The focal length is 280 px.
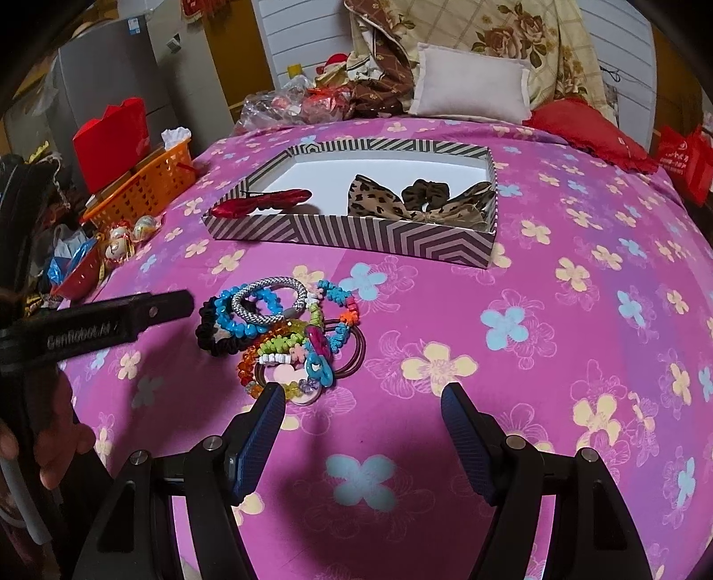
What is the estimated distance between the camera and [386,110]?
2.468 feet

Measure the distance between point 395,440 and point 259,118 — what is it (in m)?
1.027

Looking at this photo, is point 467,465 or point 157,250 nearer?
point 467,465

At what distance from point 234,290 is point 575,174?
21.87 inches

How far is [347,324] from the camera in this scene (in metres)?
0.192

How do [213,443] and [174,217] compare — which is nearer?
[213,443]

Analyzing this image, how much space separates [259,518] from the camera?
4.80 inches

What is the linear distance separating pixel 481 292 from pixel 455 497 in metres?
0.149

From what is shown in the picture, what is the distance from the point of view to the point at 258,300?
0.233 m

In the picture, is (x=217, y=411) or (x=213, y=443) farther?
(x=217, y=411)

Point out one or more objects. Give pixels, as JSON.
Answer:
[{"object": "bracelets", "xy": [285, 330]}]

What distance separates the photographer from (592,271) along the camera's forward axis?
0.192m

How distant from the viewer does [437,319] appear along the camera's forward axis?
0.192 metres

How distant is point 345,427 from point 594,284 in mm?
247

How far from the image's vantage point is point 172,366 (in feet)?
0.661

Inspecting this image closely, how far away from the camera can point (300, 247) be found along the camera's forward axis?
270 mm

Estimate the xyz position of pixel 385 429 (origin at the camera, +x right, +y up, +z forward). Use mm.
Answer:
(15, -67, 150)

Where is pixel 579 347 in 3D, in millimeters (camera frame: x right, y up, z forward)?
(162, -24, 153)
